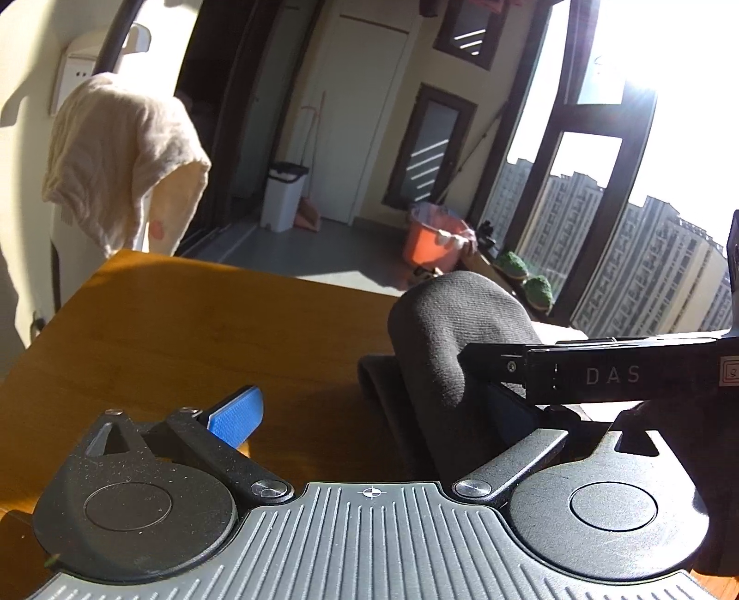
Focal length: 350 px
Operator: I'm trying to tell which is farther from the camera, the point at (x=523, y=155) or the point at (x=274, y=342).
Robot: In this photo, of the point at (x=523, y=155) and the point at (x=274, y=342), the more distant one is the point at (x=523, y=155).
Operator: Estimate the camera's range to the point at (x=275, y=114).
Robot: The camera sees the point at (x=275, y=114) at a depth of 2.05 metres.
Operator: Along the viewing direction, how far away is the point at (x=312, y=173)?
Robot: The camera is separated from the point at (x=312, y=173) by 2.29 metres.
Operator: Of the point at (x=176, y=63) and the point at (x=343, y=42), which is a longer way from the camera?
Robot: Of the two, the point at (x=176, y=63) and the point at (x=343, y=42), the farther is the point at (x=343, y=42).
